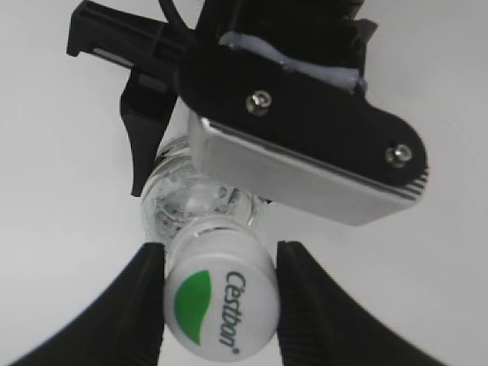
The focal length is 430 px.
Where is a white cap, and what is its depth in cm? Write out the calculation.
Location: (221, 298)
Opposite edges: (165, 289), (277, 289)
Size in the image = 277 − 165 = 112 px
Physical size ≈ 2.8 cm
Distance = focal length × physical size ÷ size in the image = 430 × 2.8 ÷ 112 = 10.8 cm
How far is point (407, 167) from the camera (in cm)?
12.7
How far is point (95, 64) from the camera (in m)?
0.272
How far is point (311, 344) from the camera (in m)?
0.084
